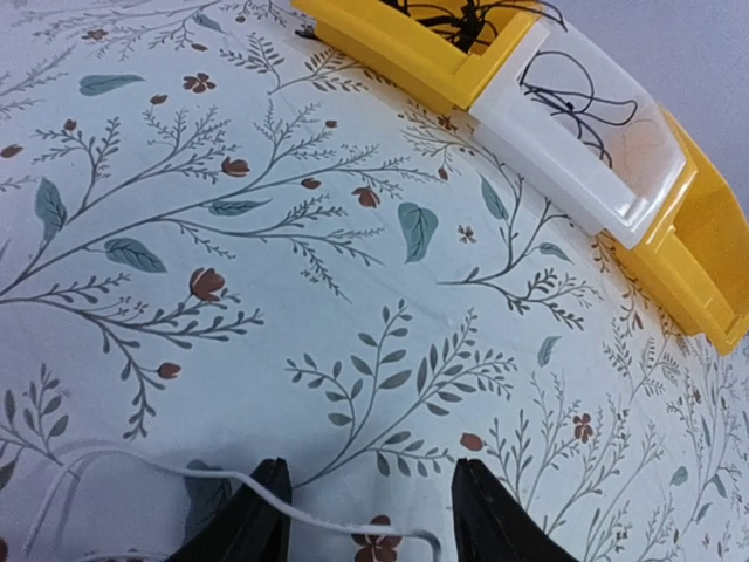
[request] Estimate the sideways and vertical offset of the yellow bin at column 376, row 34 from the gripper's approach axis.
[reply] It's 0.002 m right and 0.123 m up in the gripper's frame.
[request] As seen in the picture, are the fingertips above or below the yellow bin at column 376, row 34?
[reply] The fingertips appear below the yellow bin at column 376, row 34 in the picture.
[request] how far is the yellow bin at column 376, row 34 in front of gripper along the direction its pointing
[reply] It's 0.160 m.
